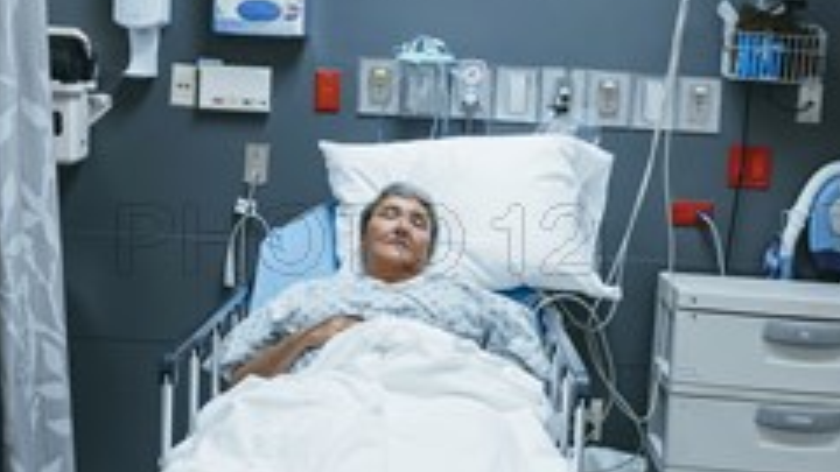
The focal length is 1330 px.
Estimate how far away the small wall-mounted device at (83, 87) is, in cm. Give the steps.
Edges: (70, 26), (77, 165)
Actual span ≈ 34.9 cm
Apparent span = √((77 − 70)² + (165 − 26)²) = 139 px
Distance from the camera = focal length × actual span / apparent span = 1330 × 34.9 / 139 = 333.9 cm
